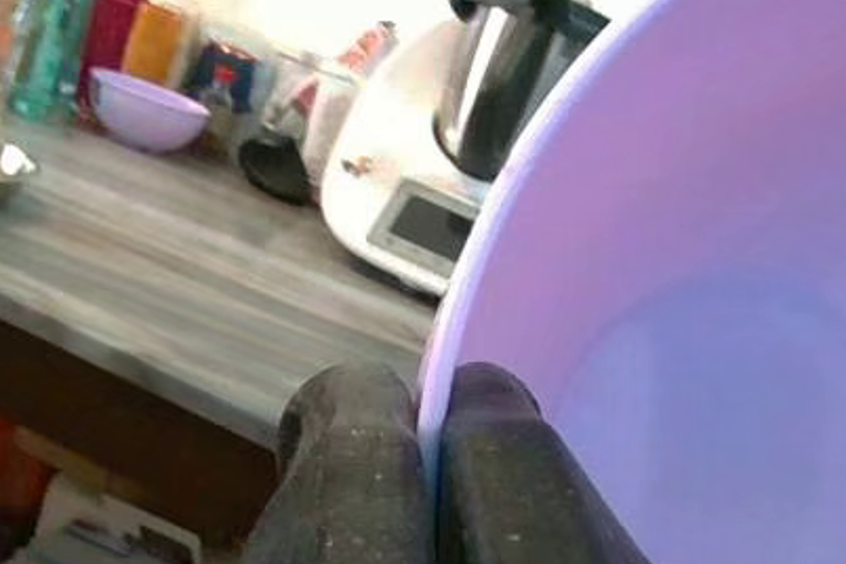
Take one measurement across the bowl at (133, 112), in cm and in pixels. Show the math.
Physical size ≈ 12.3 cm
Edges: (91, 98), (199, 134)
Size in the image = √((199 - 91)² + (134 - 98)²) = 114 px
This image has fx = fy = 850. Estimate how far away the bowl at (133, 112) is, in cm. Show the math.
Depth = focal length × physical size / size in the image = 850 × 12.3 / 114 = 91.7 cm
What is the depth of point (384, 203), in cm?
80.5
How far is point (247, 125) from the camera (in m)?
1.061
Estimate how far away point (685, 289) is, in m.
0.125
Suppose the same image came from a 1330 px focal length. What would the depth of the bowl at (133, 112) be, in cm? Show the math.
Depth = focal length × physical size / size in the image = 1330 × 12.3 / 114 = 143.5 cm
